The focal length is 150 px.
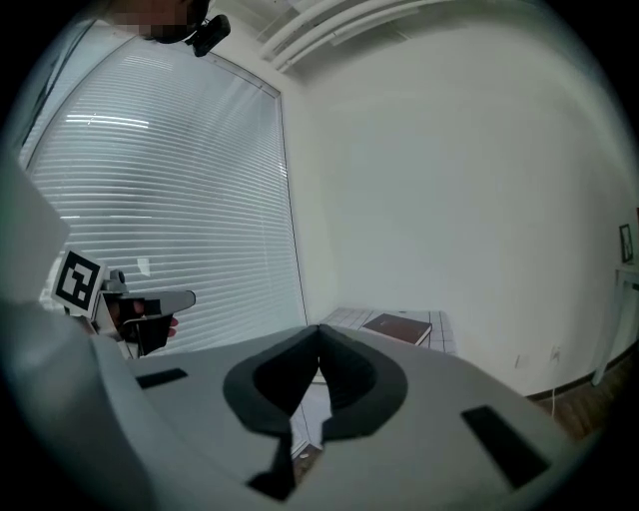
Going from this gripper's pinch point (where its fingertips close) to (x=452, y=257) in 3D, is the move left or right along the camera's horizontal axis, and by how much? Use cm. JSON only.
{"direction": "right", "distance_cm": 60.6}

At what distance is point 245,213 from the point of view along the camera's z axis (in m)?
0.56

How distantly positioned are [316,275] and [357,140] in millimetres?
848

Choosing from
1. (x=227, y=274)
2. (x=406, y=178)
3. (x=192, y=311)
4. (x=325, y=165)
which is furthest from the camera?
(x=325, y=165)

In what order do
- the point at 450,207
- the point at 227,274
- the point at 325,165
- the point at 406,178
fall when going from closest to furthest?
the point at 227,274, the point at 450,207, the point at 406,178, the point at 325,165

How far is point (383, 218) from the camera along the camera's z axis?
2.423 ft

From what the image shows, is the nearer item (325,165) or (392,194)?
(392,194)

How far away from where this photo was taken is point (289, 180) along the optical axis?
0.75m

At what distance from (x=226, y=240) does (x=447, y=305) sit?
0.99m

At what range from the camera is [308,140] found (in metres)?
0.94

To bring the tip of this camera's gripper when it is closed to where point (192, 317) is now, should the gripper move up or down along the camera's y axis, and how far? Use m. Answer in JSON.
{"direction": "down", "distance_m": 0.145}

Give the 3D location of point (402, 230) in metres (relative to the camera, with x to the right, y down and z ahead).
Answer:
(0.409, -0.117, 0.688)

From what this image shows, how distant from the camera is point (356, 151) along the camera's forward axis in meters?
0.79

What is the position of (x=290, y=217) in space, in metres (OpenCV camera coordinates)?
(-0.155, -0.187, 0.751)

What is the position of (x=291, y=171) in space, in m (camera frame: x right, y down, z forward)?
(-0.159, -0.449, 0.753)

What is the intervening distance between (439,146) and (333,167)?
2.015ft

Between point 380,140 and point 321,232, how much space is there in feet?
2.10

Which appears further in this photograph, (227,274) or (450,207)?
(450,207)

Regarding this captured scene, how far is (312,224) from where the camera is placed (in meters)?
0.83

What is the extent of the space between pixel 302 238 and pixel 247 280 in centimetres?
33.9

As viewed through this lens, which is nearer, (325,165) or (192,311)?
(192,311)

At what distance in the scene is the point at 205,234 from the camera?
434 mm

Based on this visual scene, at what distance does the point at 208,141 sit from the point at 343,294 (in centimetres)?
103.5

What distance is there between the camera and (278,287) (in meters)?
0.64

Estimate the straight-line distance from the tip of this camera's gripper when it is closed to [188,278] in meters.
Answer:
0.48

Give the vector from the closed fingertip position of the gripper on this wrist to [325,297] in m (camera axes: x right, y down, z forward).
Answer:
(0.039, 0.201, 0.735)

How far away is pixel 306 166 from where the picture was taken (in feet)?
2.85
